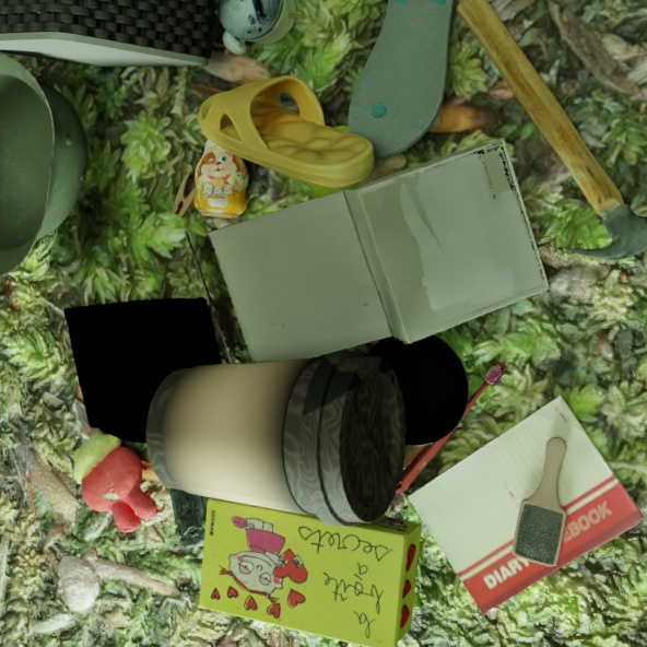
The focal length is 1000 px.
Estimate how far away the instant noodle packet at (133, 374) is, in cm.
120.3
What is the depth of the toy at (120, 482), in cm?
124.3
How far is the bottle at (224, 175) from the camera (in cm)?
118.3
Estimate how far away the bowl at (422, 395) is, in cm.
109.6
